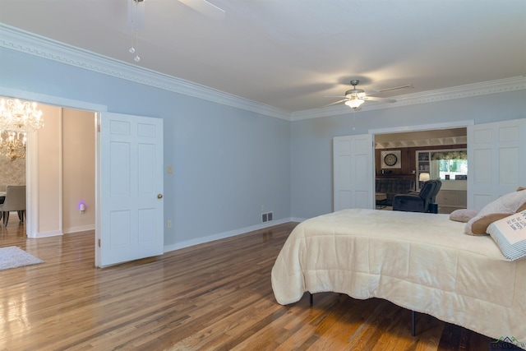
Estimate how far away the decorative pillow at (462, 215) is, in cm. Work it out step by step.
Edge pixels: (449, 215), (476, 215)
Real size: about 24.6 cm
Size in pixels = 476 - 449 = 27 px
Focal length: about 290 px
Depth = focal length * real size / size in pixels = 290 * 24.6 / 27 = 264.2 cm
